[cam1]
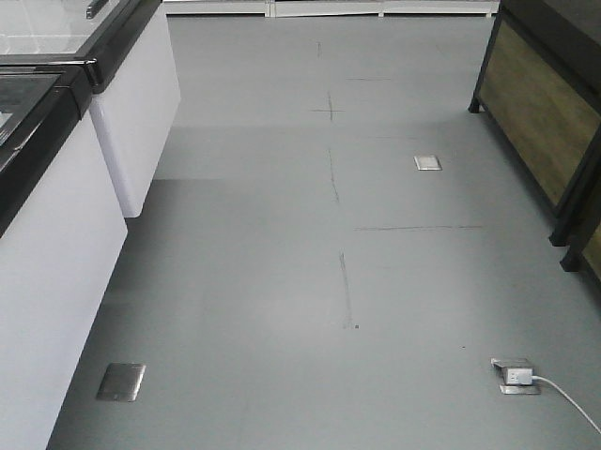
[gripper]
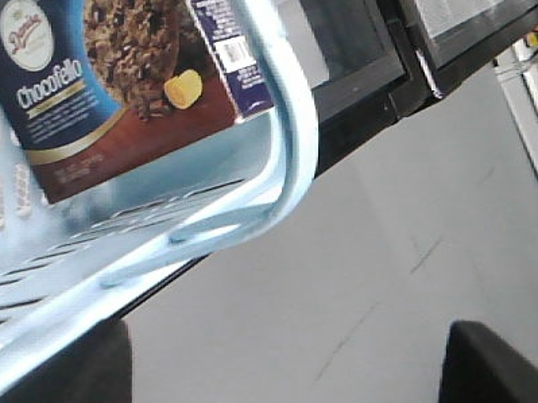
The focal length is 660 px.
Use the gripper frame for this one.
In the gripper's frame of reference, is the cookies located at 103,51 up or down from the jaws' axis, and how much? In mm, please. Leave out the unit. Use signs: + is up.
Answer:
17
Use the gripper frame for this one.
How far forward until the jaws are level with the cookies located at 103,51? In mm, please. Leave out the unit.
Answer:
240
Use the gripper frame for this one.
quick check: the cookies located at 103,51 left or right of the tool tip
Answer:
left
